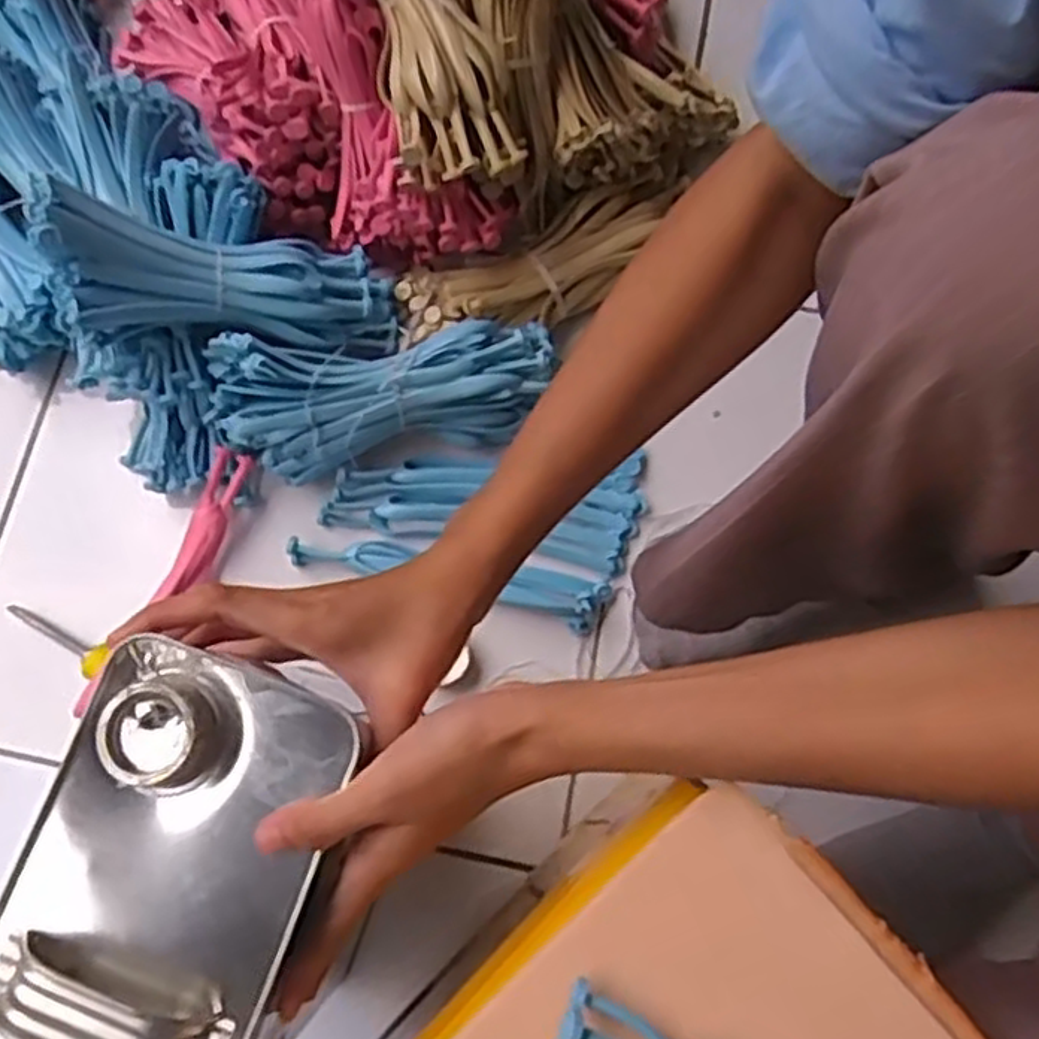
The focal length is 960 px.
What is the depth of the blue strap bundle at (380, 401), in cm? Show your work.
Edges: (210, 383), (557, 365)
Physical size ≈ 21.7 cm
Size in the image = √((557 − 210)² + (383 − 365)²) = 347 px
Distance from the camera = focal length × physical size ÷ size in the image = 960 × 21.7 ÷ 347 = 60.0 cm
